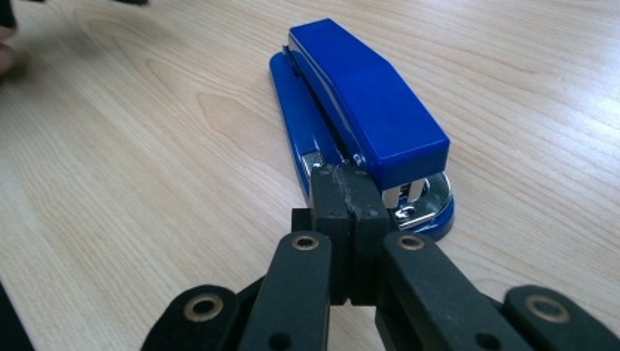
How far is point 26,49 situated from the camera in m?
0.245

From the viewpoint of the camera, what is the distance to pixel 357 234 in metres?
0.076

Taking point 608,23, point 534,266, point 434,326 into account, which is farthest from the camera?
point 608,23

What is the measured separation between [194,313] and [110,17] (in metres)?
0.292

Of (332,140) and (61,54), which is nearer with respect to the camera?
(332,140)

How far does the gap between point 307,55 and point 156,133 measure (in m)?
0.097

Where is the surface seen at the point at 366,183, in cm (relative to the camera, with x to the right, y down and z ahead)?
(1.6, 0.2, 9.1)

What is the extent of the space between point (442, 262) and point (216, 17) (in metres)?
0.247

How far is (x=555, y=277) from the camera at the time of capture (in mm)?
120

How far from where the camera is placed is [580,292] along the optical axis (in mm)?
116

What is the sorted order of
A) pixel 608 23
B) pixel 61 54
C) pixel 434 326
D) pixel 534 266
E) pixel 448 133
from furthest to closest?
pixel 61 54
pixel 608 23
pixel 448 133
pixel 534 266
pixel 434 326

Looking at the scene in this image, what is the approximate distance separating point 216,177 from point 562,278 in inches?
5.96

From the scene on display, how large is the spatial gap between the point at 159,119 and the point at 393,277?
0.556ft

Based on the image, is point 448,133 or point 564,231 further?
point 448,133

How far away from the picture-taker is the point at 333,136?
13.7 centimetres

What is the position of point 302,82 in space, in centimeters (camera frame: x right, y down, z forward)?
(-0.4, -5.0, 17.5)

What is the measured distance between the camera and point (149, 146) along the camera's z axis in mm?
177

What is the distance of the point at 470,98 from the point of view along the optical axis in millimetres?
174

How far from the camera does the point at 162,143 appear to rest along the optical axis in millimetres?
177

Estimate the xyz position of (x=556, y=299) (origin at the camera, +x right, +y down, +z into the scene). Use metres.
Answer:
(0.044, 0.022, 0.056)

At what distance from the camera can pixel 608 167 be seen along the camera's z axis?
0.143 meters

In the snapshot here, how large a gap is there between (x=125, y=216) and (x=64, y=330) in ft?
0.165

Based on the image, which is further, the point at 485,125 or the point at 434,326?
the point at 485,125
